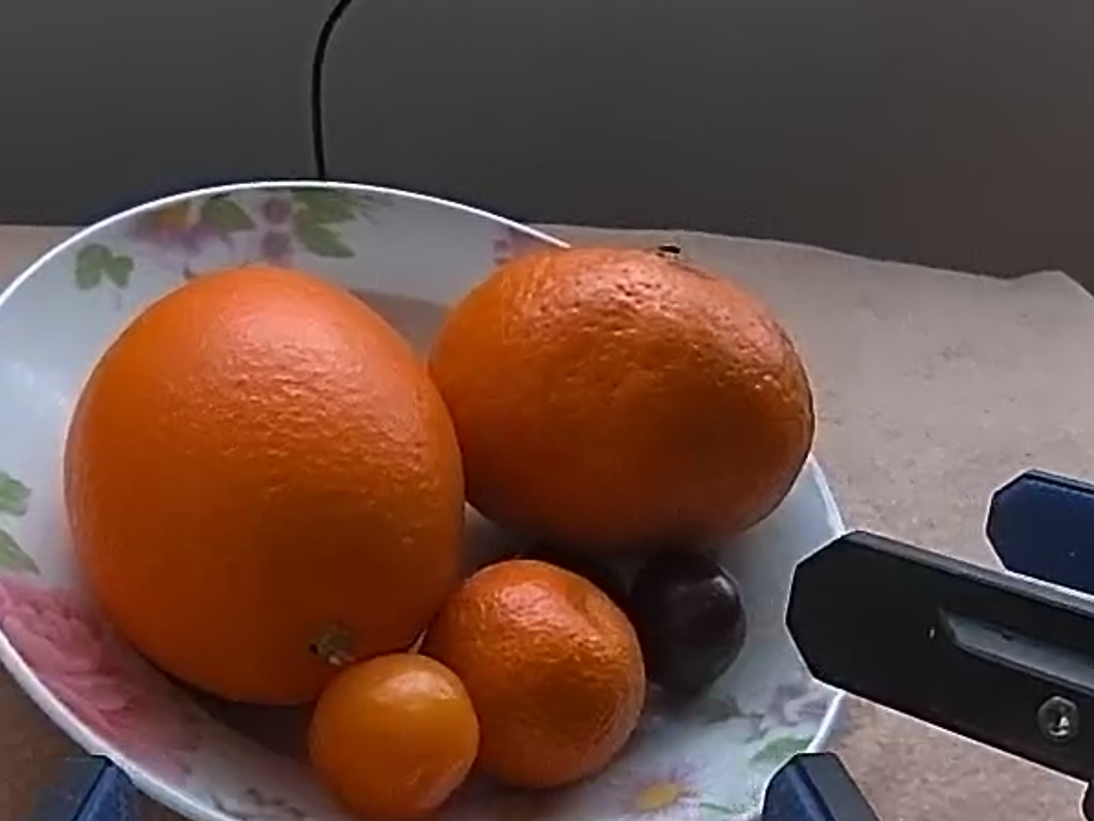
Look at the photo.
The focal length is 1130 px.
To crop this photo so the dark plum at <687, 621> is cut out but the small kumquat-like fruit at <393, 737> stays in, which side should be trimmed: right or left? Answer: right
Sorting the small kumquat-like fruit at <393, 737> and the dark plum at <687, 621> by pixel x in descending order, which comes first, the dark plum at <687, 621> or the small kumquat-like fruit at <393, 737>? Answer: the dark plum
